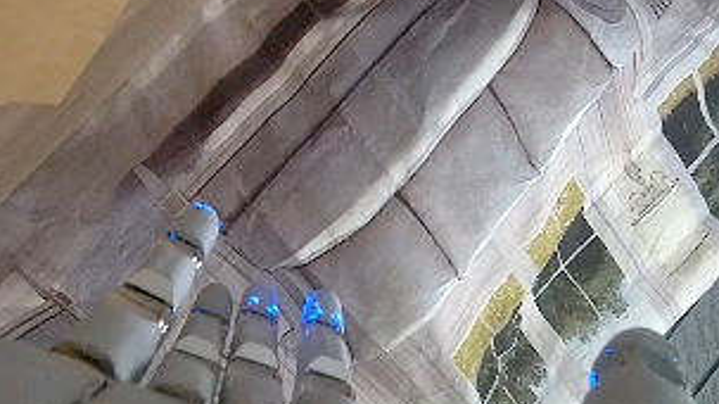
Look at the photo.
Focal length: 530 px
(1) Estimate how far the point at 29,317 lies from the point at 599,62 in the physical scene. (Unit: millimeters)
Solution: 820 millimetres.
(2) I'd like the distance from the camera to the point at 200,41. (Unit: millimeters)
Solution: 655 millimetres.
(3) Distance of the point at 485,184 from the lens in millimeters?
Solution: 748 millimetres.
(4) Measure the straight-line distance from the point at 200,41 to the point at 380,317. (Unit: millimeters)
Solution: 383 millimetres.
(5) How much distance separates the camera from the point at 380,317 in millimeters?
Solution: 681 millimetres.
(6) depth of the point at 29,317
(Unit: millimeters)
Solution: 584 millimetres.
